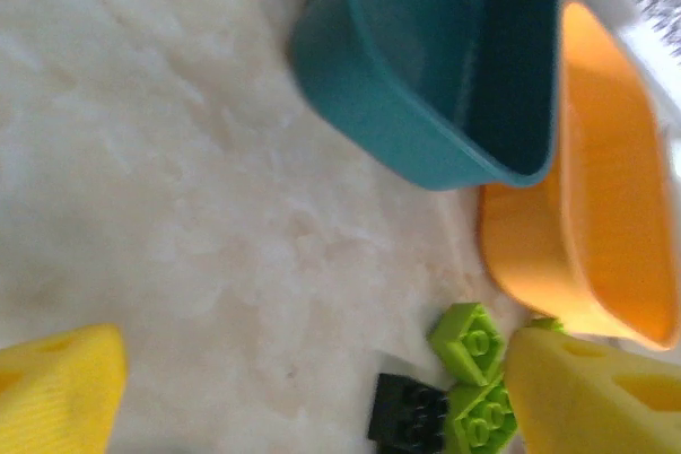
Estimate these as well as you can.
For the teal tray at x=424, y=44 to reach the orange-yellow tray at x=561, y=221, which vertical direction in the image does it need to move?
down

are my fingertips right of the orange-yellow tray at x=561, y=221? Return a boolean.
false

Which horizontal direction in the frame should the gripper slide to line up with the teal tray at x=424, y=44?
right

Is 10 cm of forward travel enough to carry the fingertips beyond the point where they line up with the teal tray at x=424, y=44? Return a boolean.
false

Looking at this image, if the gripper moves 30 cm forward, will the fingertips travel beyond the orange-yellow tray at x=561, y=221? Return a boolean.
true

